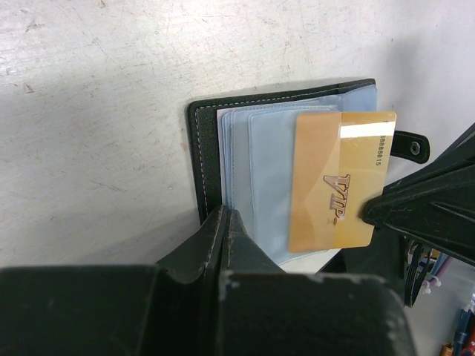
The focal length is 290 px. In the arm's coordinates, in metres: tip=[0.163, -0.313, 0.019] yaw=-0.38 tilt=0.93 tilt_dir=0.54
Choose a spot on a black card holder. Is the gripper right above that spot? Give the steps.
Black card holder: at (202, 122)
Where the gripper would land: (218, 212)
Error right in the picture ≈ -0.013 m
Error up in the picture ≈ 0.046 m
Picture right, in the arm's axes = (cos(yaw), sin(yaw)) = (cos(-0.38), sin(-0.38)) = (0.929, -0.371)
Picture up, in the arm's axes = (-sin(yaw), cos(yaw)) = (0.371, 0.929)
Move = error right × picture right + error up × picture up = -0.013 × (0.929, -0.371) + 0.046 × (0.371, 0.929) = (0.005, 0.048) m
New position = tip + move = (0.163, -0.313) + (0.005, 0.048) = (0.168, -0.265) m
Length of the move = √(0.005² + 0.048²) = 0.048 m
Lined up (within 0.02 m)? 0.048 ≥ 0.02, so no
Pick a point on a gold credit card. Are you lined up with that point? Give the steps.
Gold credit card: at (342, 151)
Where the gripper would land: (218, 212)
Error right in the picture ≈ 0.053 m
Error up in the picture ≈ 0.032 m
Picture right, in the arm's axes = (cos(yaw), sin(yaw)) = (cos(-0.38), sin(-0.38)) = (0.929, -0.371)
Picture up, in the arm's axes = (-sin(yaw), cos(yaw)) = (0.371, 0.929)
Move = error right × picture right + error up × picture up = 0.053 × (0.929, -0.371) + 0.032 × (0.371, 0.929) = (0.061, 0.010) m
New position = tip + move = (0.163, -0.313) + (0.061, 0.010) = (0.224, -0.303) m
Length of the move = √(0.061² + 0.010²) = 0.062 m
Lined up (within 0.02 m)? 0.062 ≥ 0.02, so no
